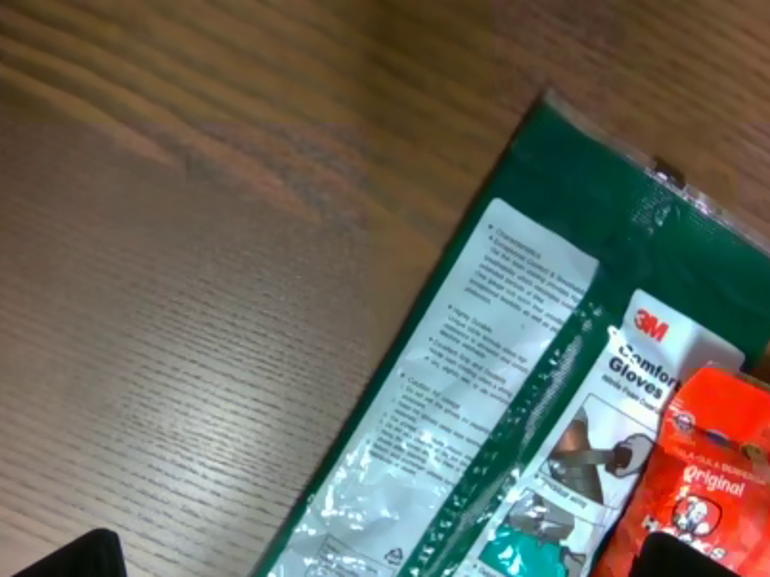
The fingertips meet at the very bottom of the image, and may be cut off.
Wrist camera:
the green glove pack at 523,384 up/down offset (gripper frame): down by 5 cm
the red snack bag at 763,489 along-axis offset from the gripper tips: 13 cm
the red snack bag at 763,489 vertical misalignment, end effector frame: down by 9 cm
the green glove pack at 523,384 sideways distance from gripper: right by 6 cm
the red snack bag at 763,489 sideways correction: right by 16 cm
